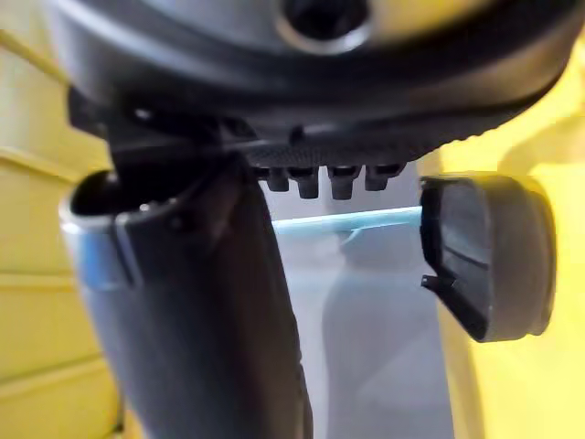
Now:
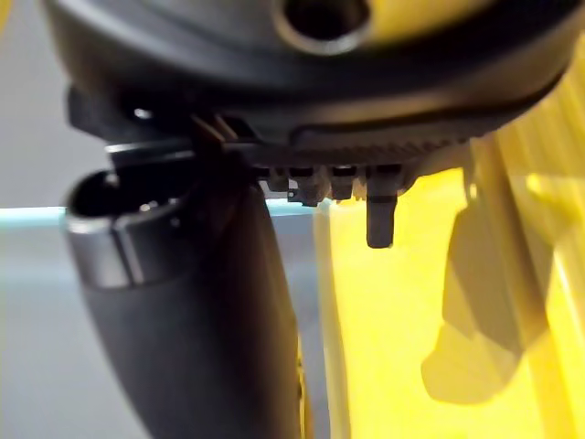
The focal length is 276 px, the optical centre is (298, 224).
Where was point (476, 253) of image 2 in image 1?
out of view
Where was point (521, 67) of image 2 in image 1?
on the gripper
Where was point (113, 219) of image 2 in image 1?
on the gripper
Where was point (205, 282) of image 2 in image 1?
on the gripper
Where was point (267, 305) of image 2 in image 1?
on the gripper
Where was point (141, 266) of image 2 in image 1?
on the gripper
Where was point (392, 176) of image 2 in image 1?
on the gripper
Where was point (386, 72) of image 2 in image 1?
on the gripper
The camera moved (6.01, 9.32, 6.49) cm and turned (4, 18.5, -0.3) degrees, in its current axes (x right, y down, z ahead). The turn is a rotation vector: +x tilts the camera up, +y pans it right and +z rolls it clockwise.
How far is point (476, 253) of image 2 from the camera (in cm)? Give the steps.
In image 1: out of view, so can't triangulate
Estimated depth ≈ 15.3 cm
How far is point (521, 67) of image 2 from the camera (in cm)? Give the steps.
In image 1: it moves with the camera, so can't triangulate
Estimated depth ≈ 5.5 cm
